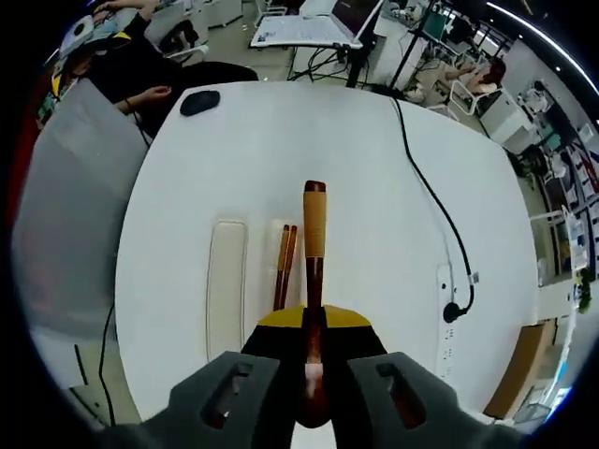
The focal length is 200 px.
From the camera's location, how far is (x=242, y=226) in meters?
0.273

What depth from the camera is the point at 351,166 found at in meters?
0.334

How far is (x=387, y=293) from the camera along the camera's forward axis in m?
0.263

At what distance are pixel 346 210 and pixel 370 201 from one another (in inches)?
1.81

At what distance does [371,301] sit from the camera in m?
0.257

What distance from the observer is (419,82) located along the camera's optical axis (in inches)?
55.24

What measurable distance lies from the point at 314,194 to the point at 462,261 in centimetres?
34.9

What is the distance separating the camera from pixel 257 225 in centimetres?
27.7

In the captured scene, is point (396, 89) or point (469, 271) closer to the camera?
point (469, 271)

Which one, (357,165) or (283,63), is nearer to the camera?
(357,165)

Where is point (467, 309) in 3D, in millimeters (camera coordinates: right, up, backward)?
(255, -147, -219)

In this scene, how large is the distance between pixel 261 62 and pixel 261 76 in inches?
15.10

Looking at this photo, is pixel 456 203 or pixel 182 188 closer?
pixel 182 188

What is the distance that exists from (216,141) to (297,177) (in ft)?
0.569

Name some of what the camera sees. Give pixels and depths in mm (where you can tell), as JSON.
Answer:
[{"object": "white round table", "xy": [281, 151], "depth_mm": 328}, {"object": "seated person", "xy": [122, 57]}, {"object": "black mouse", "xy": [200, 101], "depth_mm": 332}, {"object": "wooden-handled utensil", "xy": [314, 219], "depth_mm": 134}, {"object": "power strip", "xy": [446, 348], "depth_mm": 234}, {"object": "black cable", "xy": [438, 202]}]

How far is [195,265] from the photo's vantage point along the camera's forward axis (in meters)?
0.245

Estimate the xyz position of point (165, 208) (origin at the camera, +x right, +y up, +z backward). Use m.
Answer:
(-0.242, 0.017, -0.267)

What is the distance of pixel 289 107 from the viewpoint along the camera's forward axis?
0.374 m
